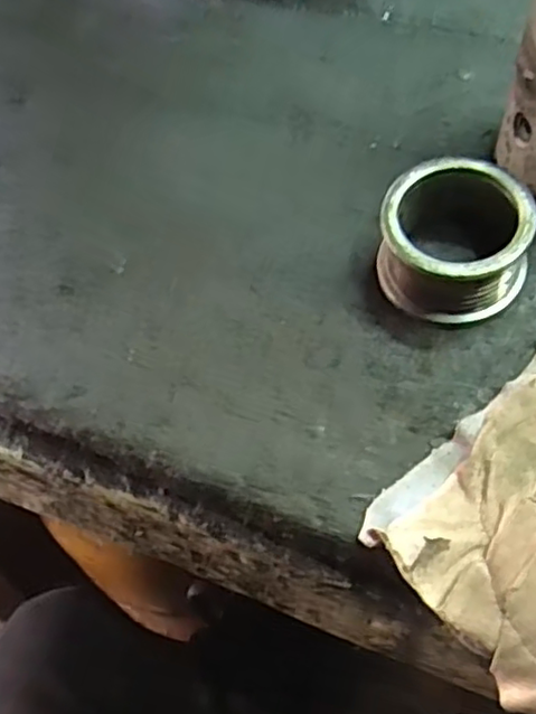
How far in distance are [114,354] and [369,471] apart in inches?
4.72

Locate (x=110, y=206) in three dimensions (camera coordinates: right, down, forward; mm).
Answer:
(-74, -70, 368)

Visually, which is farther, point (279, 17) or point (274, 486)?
point (279, 17)

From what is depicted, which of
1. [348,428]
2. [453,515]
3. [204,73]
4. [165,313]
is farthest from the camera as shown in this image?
[204,73]

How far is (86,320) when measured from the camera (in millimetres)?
330

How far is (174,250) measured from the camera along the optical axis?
35.1 centimetres

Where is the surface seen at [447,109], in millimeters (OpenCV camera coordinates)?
(90, -122, 375)

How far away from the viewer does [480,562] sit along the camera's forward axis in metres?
0.245

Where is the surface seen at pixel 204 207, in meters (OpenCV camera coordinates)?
(-0.029, -0.070, 0.363)

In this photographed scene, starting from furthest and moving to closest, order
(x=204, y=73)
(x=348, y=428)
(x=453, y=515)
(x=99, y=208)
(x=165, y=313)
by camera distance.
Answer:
(x=204, y=73), (x=99, y=208), (x=165, y=313), (x=348, y=428), (x=453, y=515)

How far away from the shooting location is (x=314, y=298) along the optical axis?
0.327 metres

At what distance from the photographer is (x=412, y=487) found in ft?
0.874

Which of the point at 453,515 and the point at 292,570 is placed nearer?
the point at 453,515

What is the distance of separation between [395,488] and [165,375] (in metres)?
0.107

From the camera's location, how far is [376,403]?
11.58 inches

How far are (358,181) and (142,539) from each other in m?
0.196

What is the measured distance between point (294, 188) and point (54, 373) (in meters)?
0.142

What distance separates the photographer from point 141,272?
1.134 ft

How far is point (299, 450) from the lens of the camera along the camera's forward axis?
28.2 cm

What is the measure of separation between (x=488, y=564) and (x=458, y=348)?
0.319ft

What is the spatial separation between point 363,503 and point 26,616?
15.10 inches

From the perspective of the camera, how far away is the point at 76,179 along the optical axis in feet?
1.244
